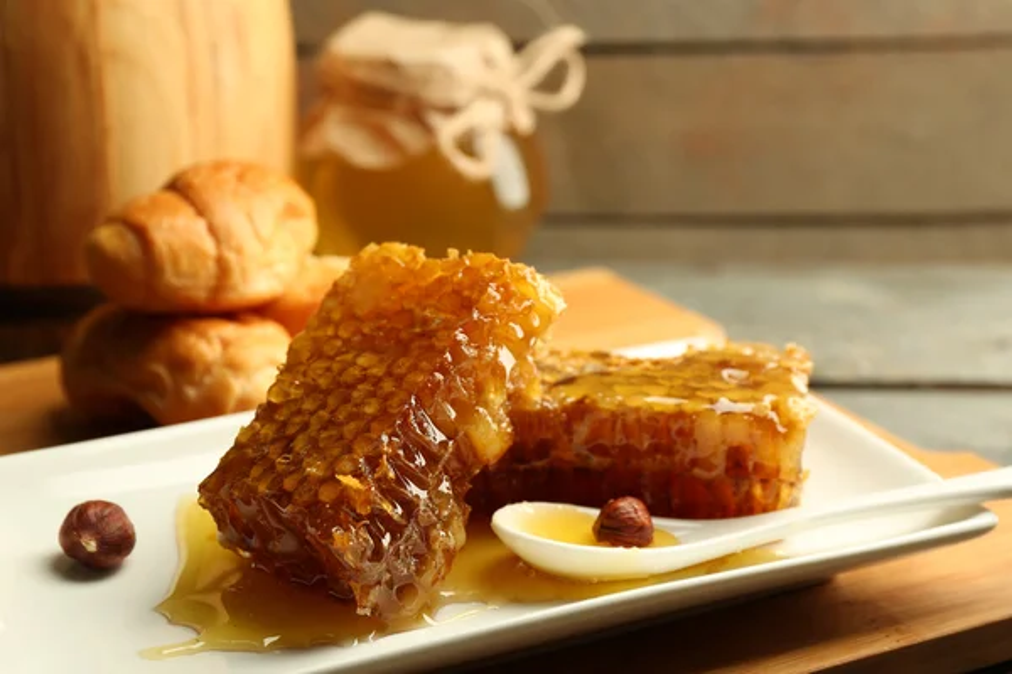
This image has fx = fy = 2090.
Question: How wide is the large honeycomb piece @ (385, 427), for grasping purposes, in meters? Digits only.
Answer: 0.048

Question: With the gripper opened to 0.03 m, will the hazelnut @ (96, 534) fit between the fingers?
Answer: yes

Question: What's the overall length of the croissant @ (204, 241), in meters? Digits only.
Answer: 0.062

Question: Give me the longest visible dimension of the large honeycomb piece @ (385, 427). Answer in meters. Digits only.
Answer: 0.085

